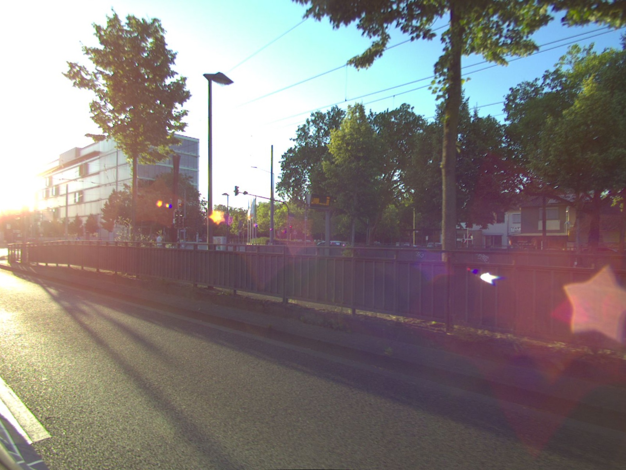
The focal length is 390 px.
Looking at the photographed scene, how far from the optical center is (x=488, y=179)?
90.4 ft

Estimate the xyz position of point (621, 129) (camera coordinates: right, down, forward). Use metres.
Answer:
(10.07, -3.33, 12.73)

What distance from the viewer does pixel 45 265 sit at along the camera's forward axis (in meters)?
16.0

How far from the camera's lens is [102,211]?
7383 centimetres

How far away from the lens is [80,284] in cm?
1107

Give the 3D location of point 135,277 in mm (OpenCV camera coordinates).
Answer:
(-4653, 1083, 10263)

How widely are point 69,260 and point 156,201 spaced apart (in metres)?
60.7

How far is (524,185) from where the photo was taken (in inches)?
1520

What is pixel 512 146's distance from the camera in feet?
100

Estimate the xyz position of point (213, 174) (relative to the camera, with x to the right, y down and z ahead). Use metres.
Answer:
(-2.13, -1.26, 8.32)

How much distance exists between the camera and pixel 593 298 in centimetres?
371

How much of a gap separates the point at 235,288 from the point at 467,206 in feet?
82.7

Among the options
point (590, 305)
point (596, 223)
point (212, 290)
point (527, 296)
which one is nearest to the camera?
point (590, 305)

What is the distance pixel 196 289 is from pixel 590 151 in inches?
495

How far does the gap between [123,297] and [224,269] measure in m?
3.17

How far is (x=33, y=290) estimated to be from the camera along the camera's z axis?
11008 mm

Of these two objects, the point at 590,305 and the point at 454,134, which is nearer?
the point at 590,305

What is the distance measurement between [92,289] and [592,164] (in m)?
16.5

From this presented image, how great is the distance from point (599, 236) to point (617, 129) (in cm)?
2308

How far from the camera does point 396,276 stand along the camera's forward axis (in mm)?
5142

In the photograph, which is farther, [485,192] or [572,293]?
[485,192]

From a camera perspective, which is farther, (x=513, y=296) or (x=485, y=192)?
(x=485, y=192)

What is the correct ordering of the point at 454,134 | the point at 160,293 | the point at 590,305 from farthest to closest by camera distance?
the point at 160,293
the point at 454,134
the point at 590,305
